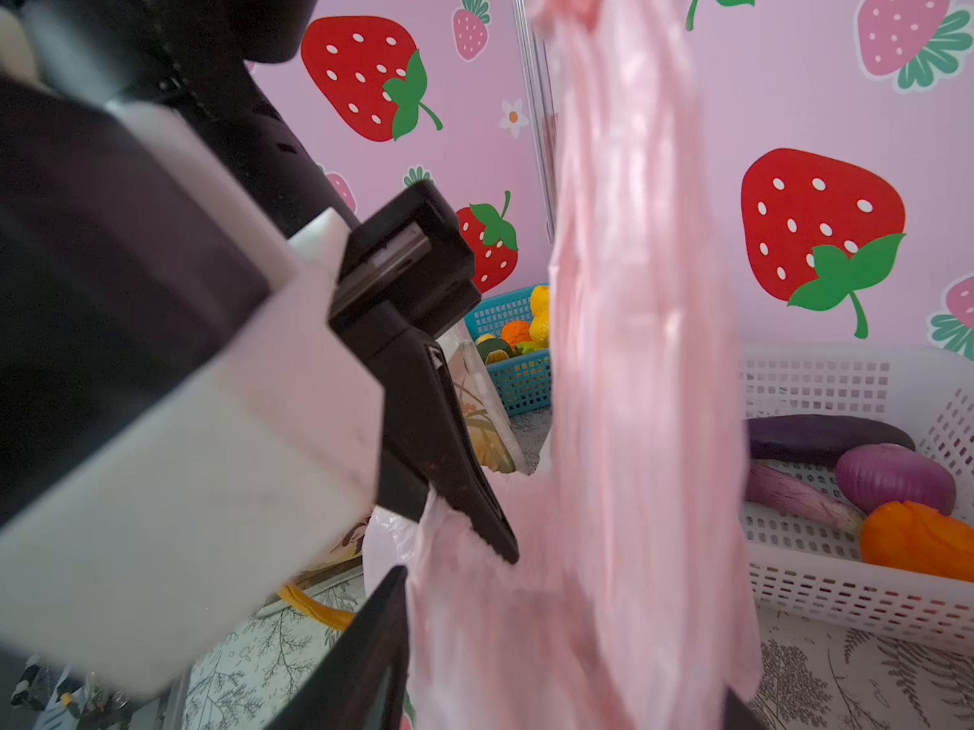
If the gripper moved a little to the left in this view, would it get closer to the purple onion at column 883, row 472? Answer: no
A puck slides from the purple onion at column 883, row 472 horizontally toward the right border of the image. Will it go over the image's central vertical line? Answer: no
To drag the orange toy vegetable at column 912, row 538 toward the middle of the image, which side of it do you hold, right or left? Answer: left
